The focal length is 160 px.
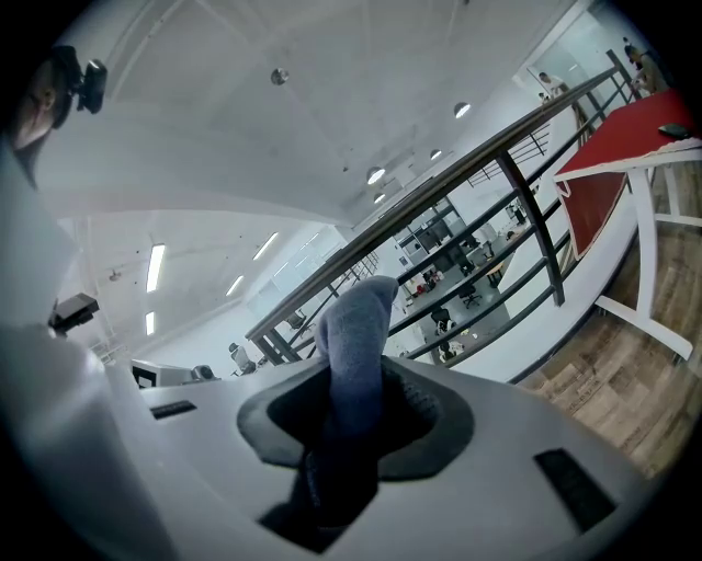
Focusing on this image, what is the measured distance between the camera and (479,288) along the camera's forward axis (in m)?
5.434

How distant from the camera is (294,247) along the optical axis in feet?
21.329

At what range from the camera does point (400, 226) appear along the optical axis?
66.6 centimetres

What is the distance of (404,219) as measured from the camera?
65.1cm

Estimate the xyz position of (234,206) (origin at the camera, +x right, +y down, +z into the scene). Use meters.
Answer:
(-1.325, -0.782, 1.570)

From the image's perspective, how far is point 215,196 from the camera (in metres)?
1.252

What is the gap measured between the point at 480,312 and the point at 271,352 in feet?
4.114

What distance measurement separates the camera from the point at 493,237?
694.0cm

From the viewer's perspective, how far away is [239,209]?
1.692m

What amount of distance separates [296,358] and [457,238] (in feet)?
3.472

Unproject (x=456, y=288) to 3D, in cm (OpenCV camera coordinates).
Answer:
(48.8, 6.1, 69.3)

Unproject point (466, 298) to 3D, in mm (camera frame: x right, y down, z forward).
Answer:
(4346, 870, 5501)

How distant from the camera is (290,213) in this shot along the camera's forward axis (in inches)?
106.03

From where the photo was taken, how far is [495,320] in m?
3.854
